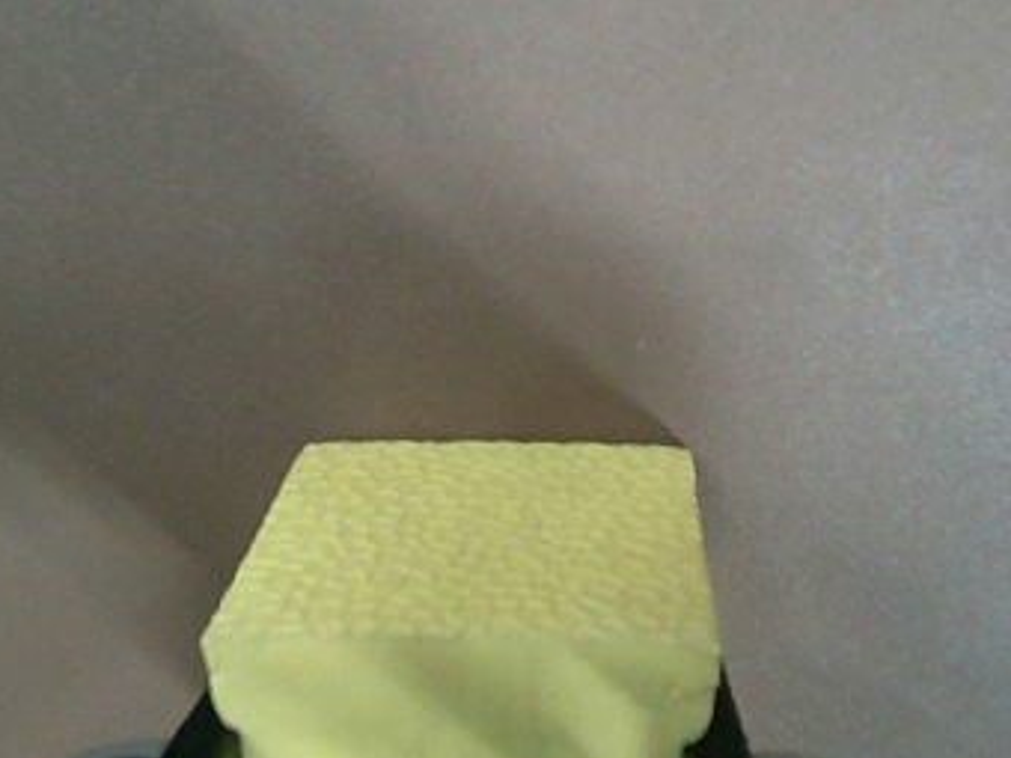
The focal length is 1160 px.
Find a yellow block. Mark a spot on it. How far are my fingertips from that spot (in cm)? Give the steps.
Where the fingertips would meet: pixel (478, 730), depth ≈ 16.4 cm
Yellow block: pixel (465, 640), depth ≈ 12.3 cm
Ahead = object depth - fingertip depth = 12.3 - 16.4 = -4.1 cm
Right of the fingertips ≈ 0.1 cm
Down from the fingertips ≈ -2.5 cm
Total distance = √(ahead² + right² + down²) = √((-4.1)² + 0.1² + (-2.5)²) = 4.8 cm
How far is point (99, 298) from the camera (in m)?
0.177
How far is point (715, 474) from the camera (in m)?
0.180
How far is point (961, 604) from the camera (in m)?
0.184
